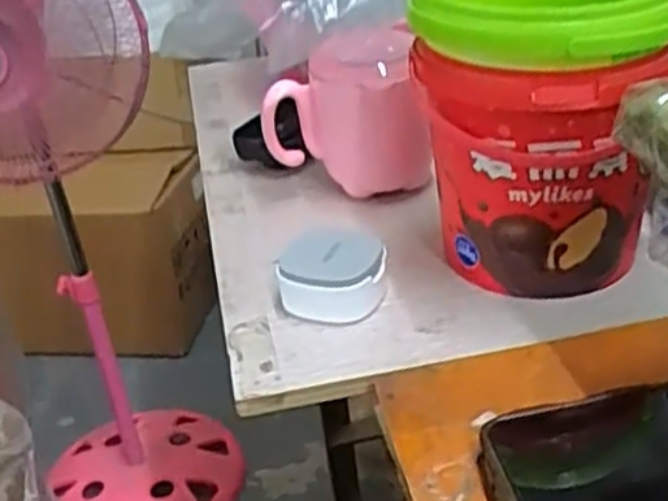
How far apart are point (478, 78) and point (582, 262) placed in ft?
0.379

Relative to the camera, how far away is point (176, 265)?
1.559 metres

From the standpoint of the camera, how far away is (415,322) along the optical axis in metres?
0.459

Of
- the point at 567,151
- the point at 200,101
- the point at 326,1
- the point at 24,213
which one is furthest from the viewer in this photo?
the point at 24,213

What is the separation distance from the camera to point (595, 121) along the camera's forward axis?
402mm

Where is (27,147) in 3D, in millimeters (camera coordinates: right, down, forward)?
(-341, -115, 1010)

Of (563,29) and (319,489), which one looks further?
(319,489)

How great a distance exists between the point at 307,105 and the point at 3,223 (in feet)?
3.568

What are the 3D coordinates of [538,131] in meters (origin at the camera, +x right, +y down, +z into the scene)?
(0.094, -0.055, 0.408)

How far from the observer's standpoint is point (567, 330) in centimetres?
43.6

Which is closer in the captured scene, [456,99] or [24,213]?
[456,99]

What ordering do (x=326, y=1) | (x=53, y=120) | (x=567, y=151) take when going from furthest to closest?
(x=53, y=120) > (x=326, y=1) > (x=567, y=151)

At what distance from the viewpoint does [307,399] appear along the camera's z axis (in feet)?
1.401

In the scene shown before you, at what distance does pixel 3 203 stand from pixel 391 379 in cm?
118.8

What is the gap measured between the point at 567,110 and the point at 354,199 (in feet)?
0.670

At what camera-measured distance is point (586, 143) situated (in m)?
0.408

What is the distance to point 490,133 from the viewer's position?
1.375ft

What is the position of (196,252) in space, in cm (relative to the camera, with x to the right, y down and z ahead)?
(-23.8, 0.3, 156.2)

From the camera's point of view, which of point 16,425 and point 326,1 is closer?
point 326,1

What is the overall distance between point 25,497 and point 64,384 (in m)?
0.877

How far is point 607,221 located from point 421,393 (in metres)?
0.131

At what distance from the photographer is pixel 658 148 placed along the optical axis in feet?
1.050

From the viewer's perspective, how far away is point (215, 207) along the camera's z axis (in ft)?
1.889
